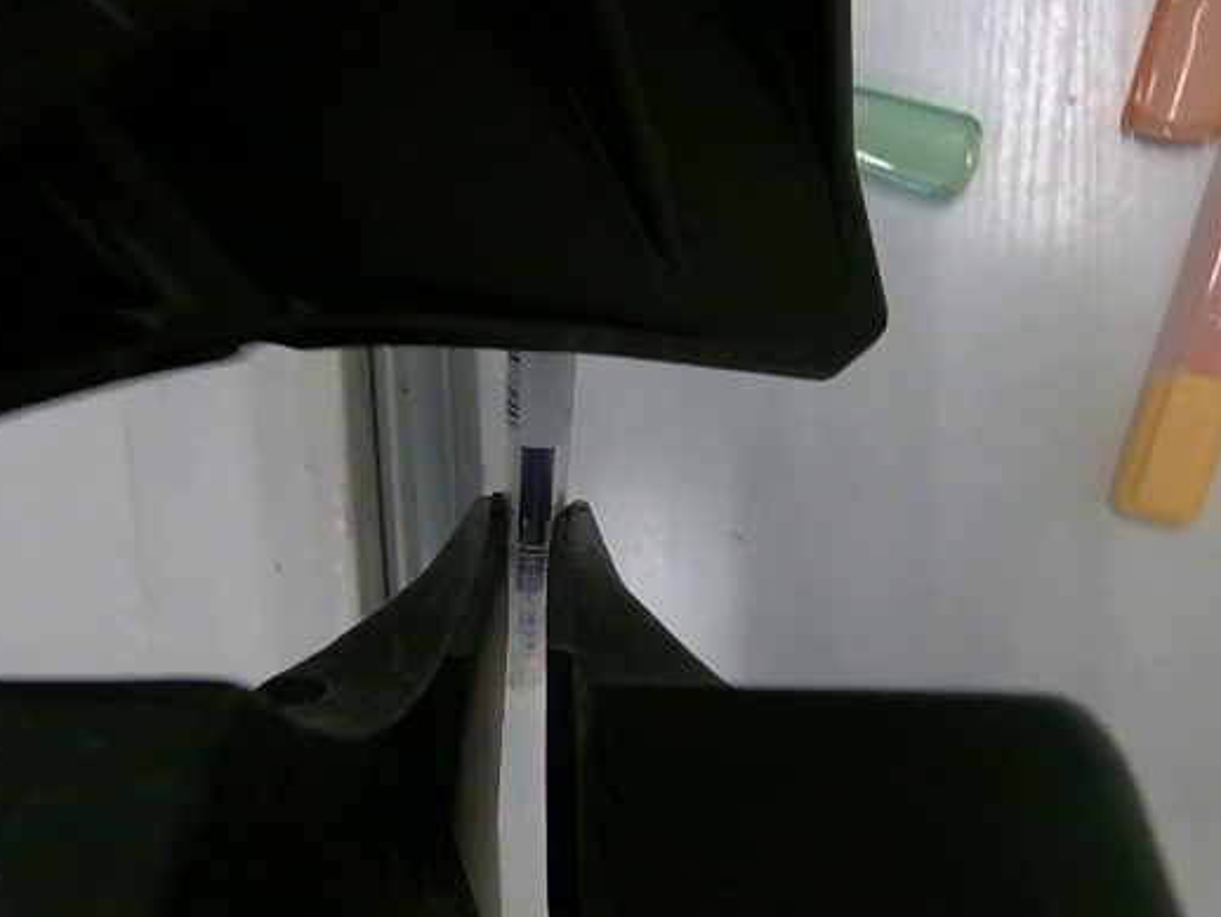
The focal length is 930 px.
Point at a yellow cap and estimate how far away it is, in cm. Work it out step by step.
Location: (1175, 444)
Edges: (1150, 520), (1198, 377)
Apparent size = √((1198 − 1150)² + (520 − 377)²) = 151 px
Actual size ≈ 4.4 cm
Depth = focal length × actual size / apparent size = 930 × 4.4 / 151 = 27.1 cm
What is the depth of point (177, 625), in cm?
47.6
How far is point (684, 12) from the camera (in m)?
0.083
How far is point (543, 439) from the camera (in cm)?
13.3
